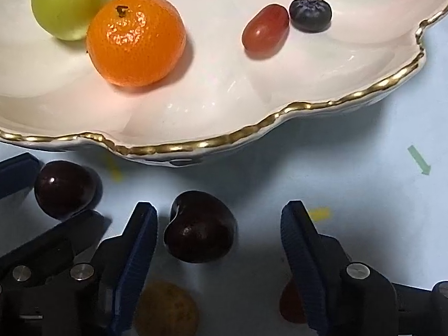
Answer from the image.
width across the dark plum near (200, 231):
2.5 cm
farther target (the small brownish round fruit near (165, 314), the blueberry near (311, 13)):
The blueberry
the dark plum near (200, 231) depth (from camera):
11.2 cm
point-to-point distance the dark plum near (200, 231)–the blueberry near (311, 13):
11.4 cm
